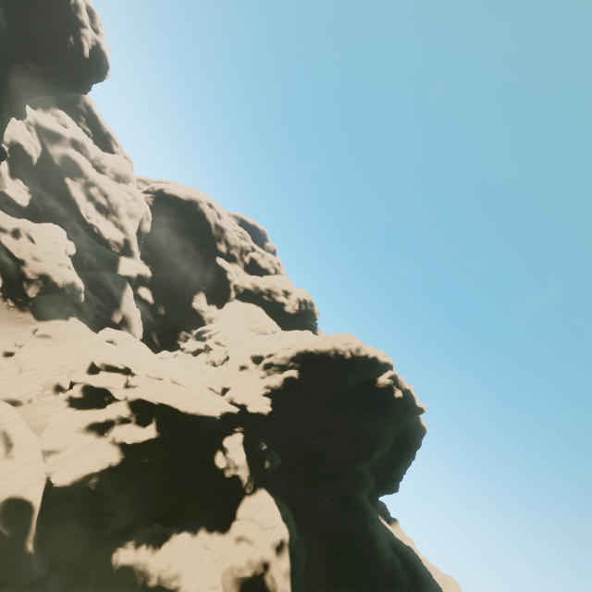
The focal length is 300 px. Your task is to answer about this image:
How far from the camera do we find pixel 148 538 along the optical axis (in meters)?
25.9

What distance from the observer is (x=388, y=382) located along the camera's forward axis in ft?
138

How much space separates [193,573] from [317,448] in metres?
22.5

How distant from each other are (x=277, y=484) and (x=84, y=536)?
763 inches

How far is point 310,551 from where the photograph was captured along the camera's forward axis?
34562 mm

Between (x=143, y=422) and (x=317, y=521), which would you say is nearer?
(x=143, y=422)

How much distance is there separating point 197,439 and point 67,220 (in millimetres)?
65538

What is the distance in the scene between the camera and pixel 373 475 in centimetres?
4597

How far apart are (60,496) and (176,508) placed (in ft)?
33.0

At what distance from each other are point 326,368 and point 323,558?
22.3 meters

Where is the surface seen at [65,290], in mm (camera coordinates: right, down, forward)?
(-40495, -893, 51938)

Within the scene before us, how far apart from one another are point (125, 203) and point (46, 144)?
1946 centimetres

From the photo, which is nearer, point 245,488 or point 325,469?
point 245,488

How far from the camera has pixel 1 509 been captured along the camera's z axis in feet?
75.3

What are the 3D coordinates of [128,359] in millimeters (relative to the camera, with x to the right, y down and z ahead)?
(-21925, 8275, 38656)

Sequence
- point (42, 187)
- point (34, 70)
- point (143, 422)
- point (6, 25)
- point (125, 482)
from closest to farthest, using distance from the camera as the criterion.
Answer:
point (125, 482) → point (143, 422) → point (6, 25) → point (34, 70) → point (42, 187)

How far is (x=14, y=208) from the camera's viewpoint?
60625 mm

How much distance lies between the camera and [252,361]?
153ft

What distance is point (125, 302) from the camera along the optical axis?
7381cm

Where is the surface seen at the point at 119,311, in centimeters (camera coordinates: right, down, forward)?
(-4223, 366, 7094)

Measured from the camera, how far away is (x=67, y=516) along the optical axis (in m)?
25.8

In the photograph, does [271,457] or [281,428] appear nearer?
[271,457]

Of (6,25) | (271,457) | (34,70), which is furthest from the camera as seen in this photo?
(34,70)
